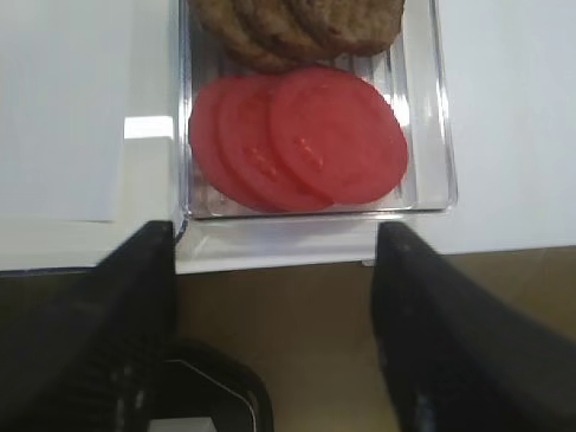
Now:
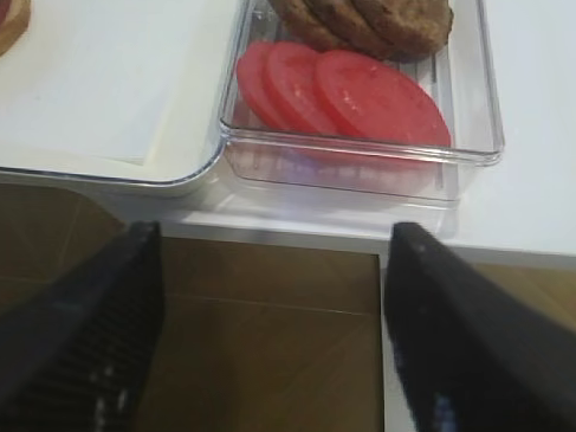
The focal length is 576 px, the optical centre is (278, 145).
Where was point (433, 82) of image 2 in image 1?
[388, 72]
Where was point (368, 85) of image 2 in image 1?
[323, 114]
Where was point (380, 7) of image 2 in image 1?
[327, 29]
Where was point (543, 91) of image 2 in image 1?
[499, 61]
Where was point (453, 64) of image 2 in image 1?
[408, 40]
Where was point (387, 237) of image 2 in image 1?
[355, 257]
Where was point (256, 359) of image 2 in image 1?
hidden
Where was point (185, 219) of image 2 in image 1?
hidden
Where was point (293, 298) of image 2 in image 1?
hidden
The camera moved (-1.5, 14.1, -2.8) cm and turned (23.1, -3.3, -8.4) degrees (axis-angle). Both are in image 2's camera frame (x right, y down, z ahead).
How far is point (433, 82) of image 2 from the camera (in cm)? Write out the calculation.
Match in image 1: (388, 72)
Lens distortion: small
Corrected for the turn = (388, 72) rotated by (-23.1, 3.3, 8.4) degrees = (420, 329)
Disparity in y = 329 - 82 = 247 px
Pixels from centre = 329 - 145 = 184 px
Depth = (focal length * move down - pixels from centre * move ahead) / disparity = (576 * 14.1 - 184 * (-2.8)) / 247 = (8121.6 - (-515.2)) / 247 = 8636.8 / 247 = 35.0 cm
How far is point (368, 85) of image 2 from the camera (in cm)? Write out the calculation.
Match in image 1: (323, 114)
Lens distortion: small
Corrected for the turn = (323, 114) rotated by (-23.1, 3.3, 8.4) degrees = (347, 365)
Disparity in y = 365 - 85 = 280 px
Pixels from centre = 365 - 145 = 220 px
Depth = (focal length * move down - pixels from centre * move ahead) / disparity = (576 * 14.1 - 220 * (-2.8)) / 280 = (8121.6 - (-616)) / 280 = 8737.6 / 280 = 31.2 cm
